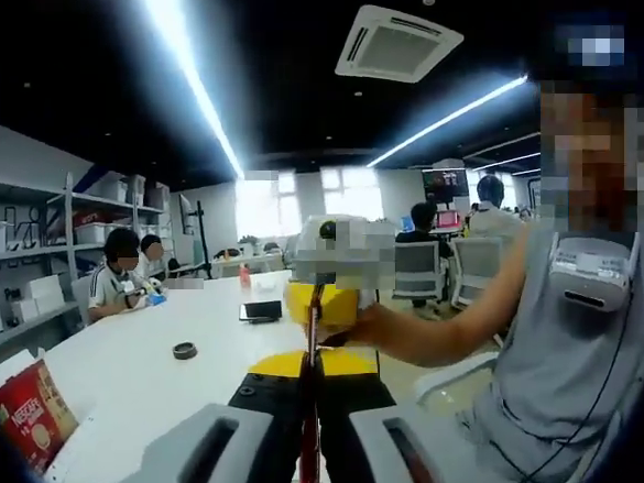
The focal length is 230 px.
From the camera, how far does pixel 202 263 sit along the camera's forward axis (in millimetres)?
2093

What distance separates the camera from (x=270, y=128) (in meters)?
3.322

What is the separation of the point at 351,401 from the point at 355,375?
1.7cm

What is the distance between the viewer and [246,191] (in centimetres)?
499.7

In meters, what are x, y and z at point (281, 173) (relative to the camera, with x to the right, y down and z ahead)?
(-0.940, -1.577, 5.152)

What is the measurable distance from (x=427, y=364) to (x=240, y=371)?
44.6cm

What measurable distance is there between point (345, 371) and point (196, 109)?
324.3 centimetres

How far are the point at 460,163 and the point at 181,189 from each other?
715.5 cm

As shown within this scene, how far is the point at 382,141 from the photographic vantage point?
4.320m

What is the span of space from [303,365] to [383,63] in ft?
7.975

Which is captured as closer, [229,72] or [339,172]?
[229,72]

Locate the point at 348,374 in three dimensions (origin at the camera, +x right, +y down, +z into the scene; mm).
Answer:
(11, 54, 83)

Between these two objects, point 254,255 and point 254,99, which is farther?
point 254,255

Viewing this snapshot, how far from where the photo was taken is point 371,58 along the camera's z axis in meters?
1.601

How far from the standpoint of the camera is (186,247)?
4.381 metres

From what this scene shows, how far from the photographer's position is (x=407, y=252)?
1946 millimetres

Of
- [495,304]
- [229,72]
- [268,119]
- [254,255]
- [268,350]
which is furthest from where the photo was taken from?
[254,255]

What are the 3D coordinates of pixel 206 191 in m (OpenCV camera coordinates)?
(-2.674, -1.153, 4.823)

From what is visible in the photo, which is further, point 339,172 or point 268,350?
point 339,172

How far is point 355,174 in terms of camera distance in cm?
527.7

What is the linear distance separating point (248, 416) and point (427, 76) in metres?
3.144

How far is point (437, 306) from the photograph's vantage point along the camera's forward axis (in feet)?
7.659

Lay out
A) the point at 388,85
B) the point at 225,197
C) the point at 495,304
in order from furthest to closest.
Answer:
1. the point at 225,197
2. the point at 388,85
3. the point at 495,304
